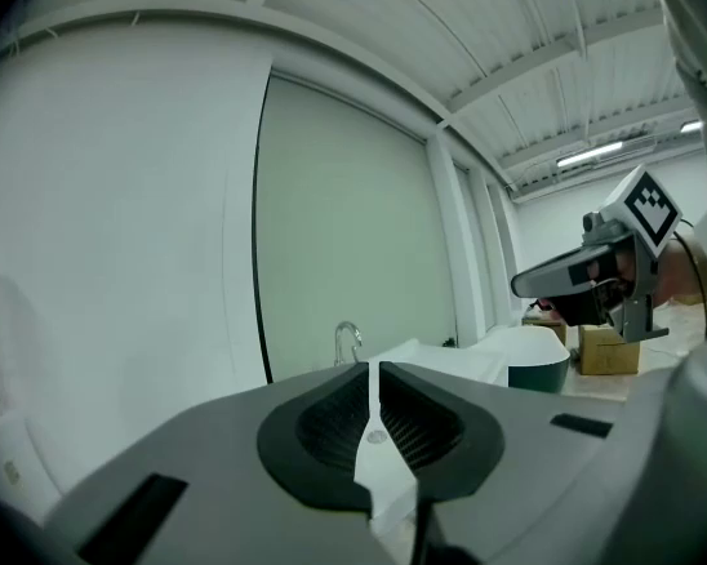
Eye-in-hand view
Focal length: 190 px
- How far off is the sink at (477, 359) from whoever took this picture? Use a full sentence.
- In camera coordinates, the sink at (477, 359) has a depth of 69.6 cm.
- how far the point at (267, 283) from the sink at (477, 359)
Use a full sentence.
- The real-world distance between the point at (267, 283) and the sink at (477, 359) is approximately 92.8 cm.
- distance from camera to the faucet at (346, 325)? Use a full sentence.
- The distance from the camera to the faucet at (346, 325) is 64.4 cm.
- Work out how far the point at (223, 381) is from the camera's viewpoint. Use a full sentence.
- The distance from the camera to the point at (223, 381) is 52.2 cm.
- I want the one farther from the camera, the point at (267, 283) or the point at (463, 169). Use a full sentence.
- Depth comparison of the point at (267, 283) and the point at (463, 169): the farther is the point at (463, 169).
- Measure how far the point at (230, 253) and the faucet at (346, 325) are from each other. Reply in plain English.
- Straight-line distance, the point at (230, 253) to the faucet at (346, 325): 44.5 cm.
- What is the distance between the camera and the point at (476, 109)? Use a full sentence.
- The distance between the camera and the point at (476, 109) comes out to 141.7 cm.
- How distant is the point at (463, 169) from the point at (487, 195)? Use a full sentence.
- A string stretched from the point at (487, 195) to the point at (463, 169) would measure 50.1 cm.
